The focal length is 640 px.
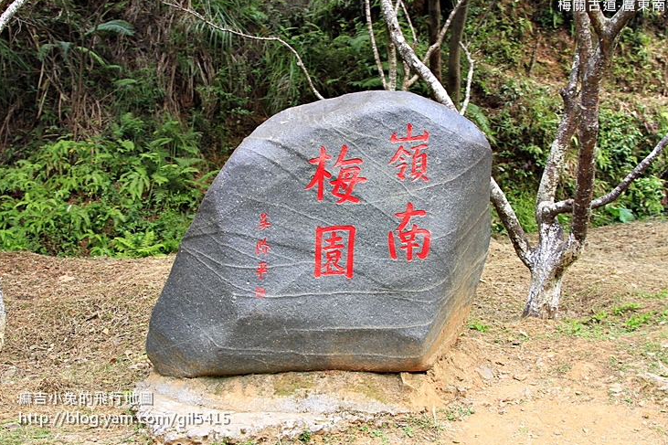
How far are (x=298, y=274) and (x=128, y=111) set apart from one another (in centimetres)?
579

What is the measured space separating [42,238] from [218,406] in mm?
4492

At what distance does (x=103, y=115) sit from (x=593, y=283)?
20.4ft

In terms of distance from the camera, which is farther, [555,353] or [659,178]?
[659,178]

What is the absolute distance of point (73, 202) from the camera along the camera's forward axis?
755 cm

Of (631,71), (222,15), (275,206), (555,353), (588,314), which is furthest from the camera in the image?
(631,71)

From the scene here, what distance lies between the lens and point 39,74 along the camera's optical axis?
8.34 m

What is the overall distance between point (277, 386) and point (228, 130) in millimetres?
5707

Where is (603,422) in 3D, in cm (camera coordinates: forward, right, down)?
(336, 142, 105)

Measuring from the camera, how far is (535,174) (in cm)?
869

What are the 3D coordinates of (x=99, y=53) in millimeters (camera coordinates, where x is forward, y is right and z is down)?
(8556, -3143, -2263)

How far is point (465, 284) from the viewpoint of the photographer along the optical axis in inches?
155

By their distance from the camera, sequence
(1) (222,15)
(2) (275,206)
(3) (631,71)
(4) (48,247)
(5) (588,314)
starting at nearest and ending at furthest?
(2) (275,206) → (5) (588,314) → (4) (48,247) → (1) (222,15) → (3) (631,71)

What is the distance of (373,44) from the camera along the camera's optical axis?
5.72 metres

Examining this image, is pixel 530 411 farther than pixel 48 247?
No

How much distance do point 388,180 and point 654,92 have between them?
825 centimetres

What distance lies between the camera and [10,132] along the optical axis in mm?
8220

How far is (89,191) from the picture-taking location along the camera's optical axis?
24.8 ft

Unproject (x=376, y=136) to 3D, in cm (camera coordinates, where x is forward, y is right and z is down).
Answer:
(346, 23, -47)

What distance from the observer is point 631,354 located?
3.97 m

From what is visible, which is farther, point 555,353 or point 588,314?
point 588,314

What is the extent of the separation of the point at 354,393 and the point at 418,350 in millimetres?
435

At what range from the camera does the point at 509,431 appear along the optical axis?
3366mm
